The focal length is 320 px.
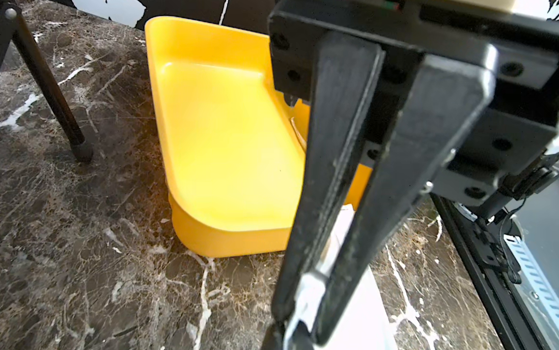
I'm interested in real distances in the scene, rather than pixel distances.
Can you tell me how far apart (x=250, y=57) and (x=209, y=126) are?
17.4 cm

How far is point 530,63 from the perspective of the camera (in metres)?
0.084

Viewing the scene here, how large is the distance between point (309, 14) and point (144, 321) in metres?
0.257

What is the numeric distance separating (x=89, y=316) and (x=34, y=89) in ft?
0.918

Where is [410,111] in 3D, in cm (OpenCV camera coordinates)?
(3.3, -1.5, 8.1)

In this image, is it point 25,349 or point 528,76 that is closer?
point 528,76

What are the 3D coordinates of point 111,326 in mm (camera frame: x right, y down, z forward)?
(-128, 106, 256)

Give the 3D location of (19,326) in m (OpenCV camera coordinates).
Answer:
(-0.182, 0.099, 0.236)

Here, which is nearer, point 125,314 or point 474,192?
point 474,192

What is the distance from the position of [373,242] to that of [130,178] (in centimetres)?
32.4

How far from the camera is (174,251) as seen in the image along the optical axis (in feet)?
1.024

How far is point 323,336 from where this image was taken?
0.283 feet

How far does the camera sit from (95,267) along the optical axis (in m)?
0.279

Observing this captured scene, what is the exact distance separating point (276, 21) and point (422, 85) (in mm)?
47

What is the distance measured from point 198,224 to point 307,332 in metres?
0.187

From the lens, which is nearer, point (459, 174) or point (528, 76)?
point (528, 76)

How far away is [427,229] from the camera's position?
463 mm

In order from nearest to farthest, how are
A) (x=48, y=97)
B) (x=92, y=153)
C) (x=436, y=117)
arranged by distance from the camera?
(x=436, y=117) < (x=48, y=97) < (x=92, y=153)

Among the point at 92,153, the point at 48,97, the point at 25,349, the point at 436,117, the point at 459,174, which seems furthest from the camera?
the point at 92,153

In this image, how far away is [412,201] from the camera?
0.084 m

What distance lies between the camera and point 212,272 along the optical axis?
312 mm

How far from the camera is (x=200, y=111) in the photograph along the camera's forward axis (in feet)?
1.502

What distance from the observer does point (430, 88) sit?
8.2 cm
